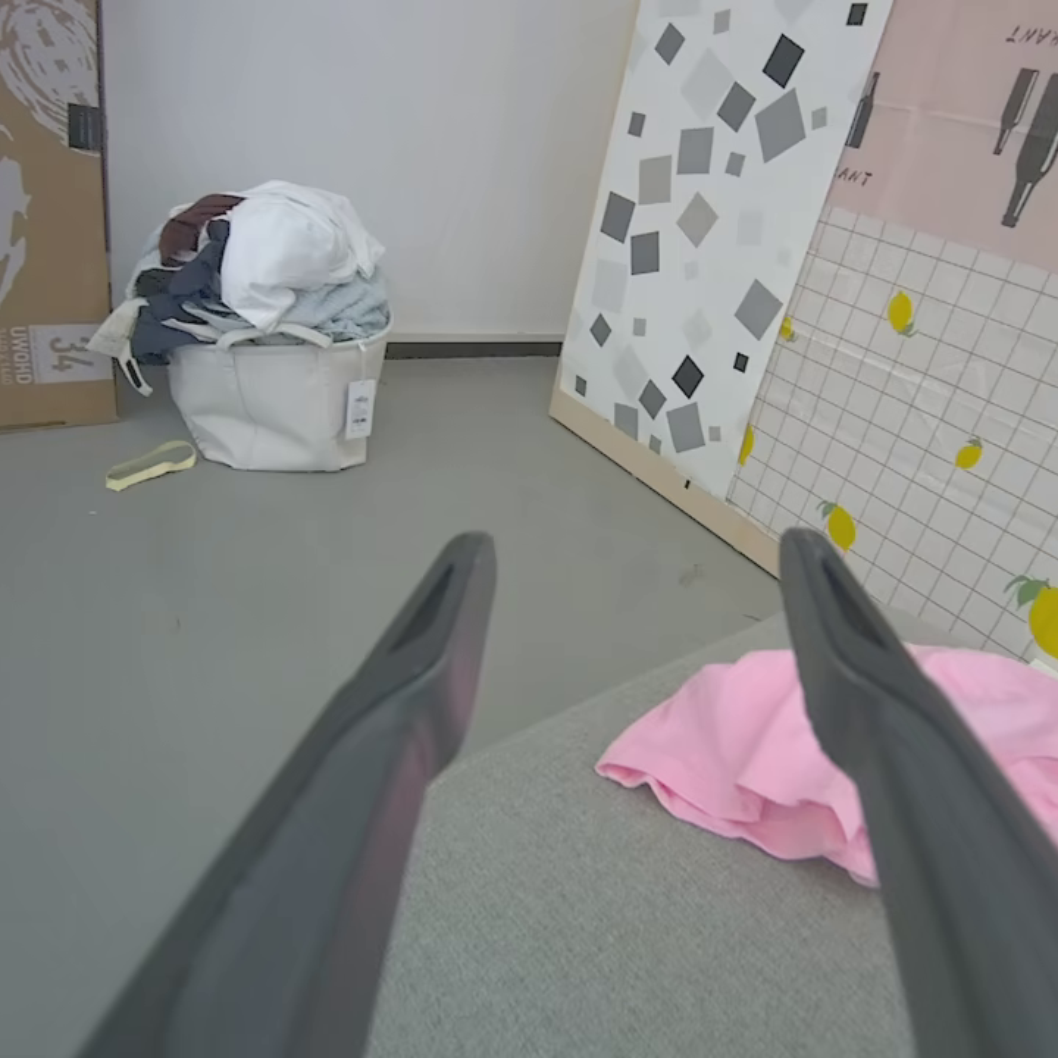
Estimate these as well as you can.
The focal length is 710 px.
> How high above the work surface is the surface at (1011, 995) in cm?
It's 24.2 centimeters up.
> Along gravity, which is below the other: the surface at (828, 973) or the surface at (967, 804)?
The surface at (828, 973) is lower.
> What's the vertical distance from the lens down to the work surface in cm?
It's 29.2 centimeters up.
